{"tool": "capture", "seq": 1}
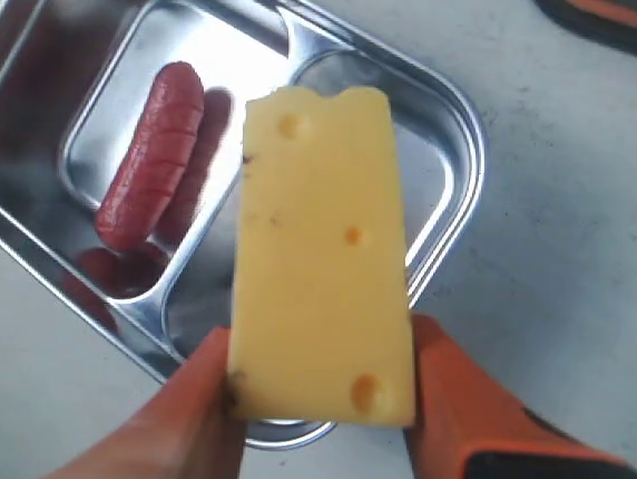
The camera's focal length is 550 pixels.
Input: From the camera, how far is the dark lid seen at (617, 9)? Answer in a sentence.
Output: Seen from the camera, the dark lid seen at (617, 9) lies at a depth of 21.6 centimeters.
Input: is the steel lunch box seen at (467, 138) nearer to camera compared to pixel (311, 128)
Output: No.
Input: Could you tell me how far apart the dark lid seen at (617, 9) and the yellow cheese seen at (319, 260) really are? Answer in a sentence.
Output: The Euclidean distance from the dark lid seen at (617, 9) to the yellow cheese seen at (319, 260) measures 19.1 centimeters.
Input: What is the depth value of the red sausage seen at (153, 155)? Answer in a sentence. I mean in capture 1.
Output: The image puts the red sausage seen at (153, 155) at a depth of 25.5 centimeters.
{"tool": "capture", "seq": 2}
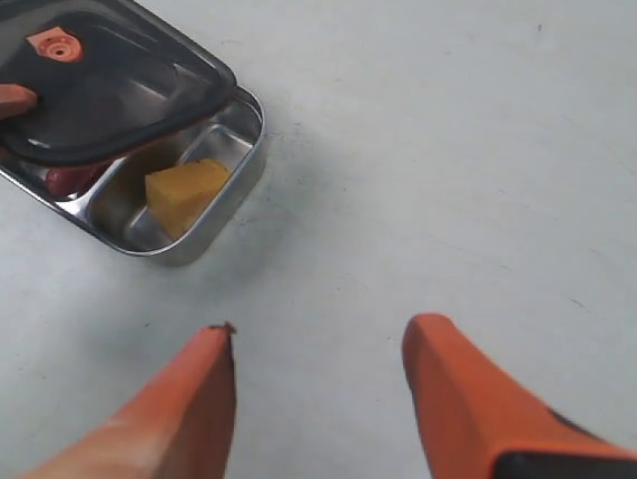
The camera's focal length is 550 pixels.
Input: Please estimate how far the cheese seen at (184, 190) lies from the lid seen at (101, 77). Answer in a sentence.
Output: The 3D distance between the cheese seen at (184, 190) and the lid seen at (101, 77) comes to 12.3 centimeters.
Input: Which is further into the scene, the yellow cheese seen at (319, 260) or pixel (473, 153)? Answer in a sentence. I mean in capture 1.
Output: Measured from the camera, the farther of the yellow cheese seen at (319, 260) and pixel (473, 153) is pixel (473, 153).
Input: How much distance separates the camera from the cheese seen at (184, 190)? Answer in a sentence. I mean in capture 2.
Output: The distance between the lens and the cheese seen at (184, 190) is 40.7 centimeters.
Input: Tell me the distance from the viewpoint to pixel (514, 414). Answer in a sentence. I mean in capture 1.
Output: Seen from the camera, pixel (514, 414) lies at a depth of 8.0 centimeters.
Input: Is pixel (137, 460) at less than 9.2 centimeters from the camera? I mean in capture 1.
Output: Yes.
